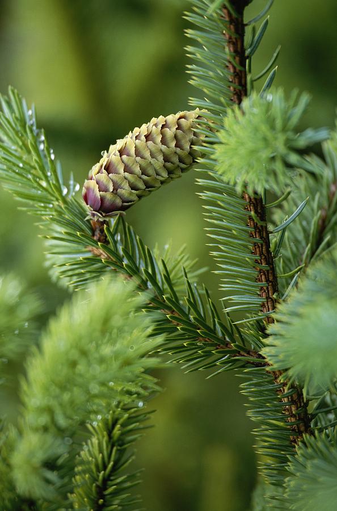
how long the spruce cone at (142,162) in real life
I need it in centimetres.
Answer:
5.2 centimeters
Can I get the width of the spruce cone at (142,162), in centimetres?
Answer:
2.2 centimeters
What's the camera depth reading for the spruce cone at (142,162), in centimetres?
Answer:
25.4 centimeters
